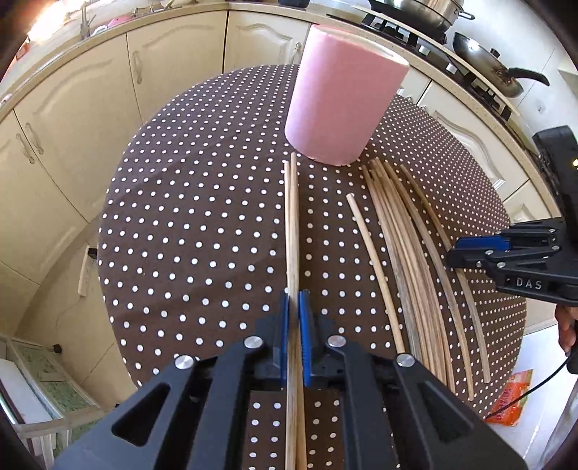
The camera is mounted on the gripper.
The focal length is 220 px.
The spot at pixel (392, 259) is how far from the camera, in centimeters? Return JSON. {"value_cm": 15.9}
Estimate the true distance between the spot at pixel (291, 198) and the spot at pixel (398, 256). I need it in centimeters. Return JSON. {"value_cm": 9.3}
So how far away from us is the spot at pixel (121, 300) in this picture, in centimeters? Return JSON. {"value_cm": 10.7}
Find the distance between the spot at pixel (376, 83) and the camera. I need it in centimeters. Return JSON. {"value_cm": 11.6}
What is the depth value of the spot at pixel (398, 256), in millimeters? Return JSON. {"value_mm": 158}
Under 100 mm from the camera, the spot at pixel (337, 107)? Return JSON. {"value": false}
